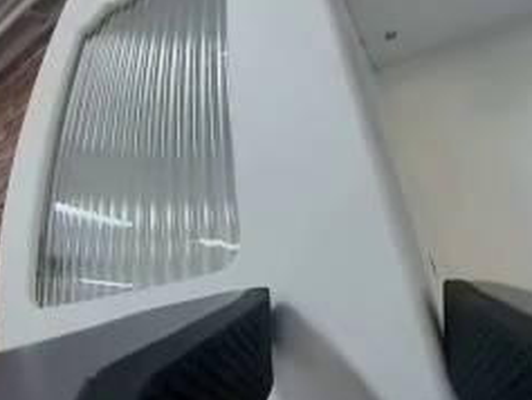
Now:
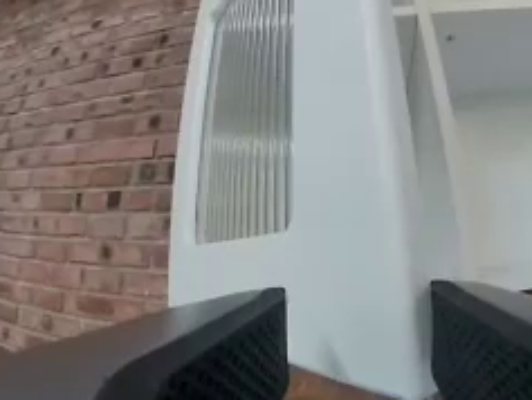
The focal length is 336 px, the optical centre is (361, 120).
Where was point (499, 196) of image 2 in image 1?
[525, 169]
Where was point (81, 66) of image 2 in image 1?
hidden
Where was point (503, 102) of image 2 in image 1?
[497, 39]
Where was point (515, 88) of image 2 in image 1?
[507, 16]
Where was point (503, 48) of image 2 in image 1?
out of view
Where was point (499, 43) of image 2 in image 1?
out of view
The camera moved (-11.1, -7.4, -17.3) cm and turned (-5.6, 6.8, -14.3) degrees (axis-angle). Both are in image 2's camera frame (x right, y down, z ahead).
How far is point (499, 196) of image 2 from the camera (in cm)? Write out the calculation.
In image 1: (525, 169)
Lens distortion: too large to triangulate
Estimated depth ~ 54.6 cm
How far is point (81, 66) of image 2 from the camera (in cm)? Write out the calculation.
In image 1: hidden, so can't triangulate
Estimated depth ~ 80.0 cm
